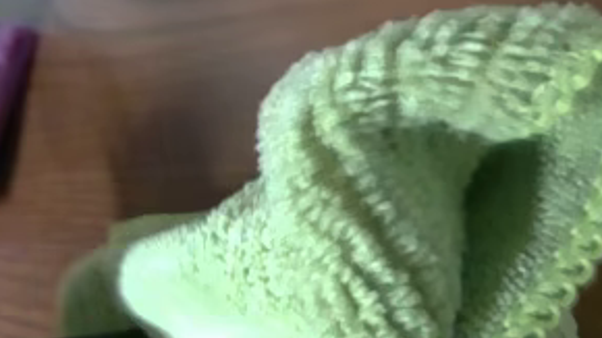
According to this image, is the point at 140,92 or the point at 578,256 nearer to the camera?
the point at 578,256

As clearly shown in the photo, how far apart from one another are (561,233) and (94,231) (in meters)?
0.29

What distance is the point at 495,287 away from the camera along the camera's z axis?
0.280 feet

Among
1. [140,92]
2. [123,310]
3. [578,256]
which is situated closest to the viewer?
[578,256]

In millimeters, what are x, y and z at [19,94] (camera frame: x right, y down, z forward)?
(-168, -46, 446)

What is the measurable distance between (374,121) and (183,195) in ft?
0.69

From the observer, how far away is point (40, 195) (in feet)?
1.30

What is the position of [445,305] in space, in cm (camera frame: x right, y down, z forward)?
(1.8, 1.7, 8.3)

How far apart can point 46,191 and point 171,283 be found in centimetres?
15.9

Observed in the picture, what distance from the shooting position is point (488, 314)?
0.273 feet

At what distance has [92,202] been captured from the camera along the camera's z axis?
0.35 metres

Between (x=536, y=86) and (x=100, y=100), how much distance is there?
314 mm

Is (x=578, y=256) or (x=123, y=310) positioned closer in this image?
(x=578, y=256)

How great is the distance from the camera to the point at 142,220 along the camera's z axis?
310mm

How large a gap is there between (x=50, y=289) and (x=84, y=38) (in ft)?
0.45

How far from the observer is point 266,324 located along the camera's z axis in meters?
0.22

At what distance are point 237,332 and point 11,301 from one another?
0.21m

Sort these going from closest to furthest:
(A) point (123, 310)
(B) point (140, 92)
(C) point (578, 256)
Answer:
(C) point (578, 256)
(A) point (123, 310)
(B) point (140, 92)

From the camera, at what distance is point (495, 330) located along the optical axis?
8.1cm

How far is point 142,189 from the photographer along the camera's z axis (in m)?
0.32

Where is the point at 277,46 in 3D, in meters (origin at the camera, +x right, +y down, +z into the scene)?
(-0.008, -0.048, 0.270)

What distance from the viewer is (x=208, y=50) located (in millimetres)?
306

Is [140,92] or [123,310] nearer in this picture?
[123,310]
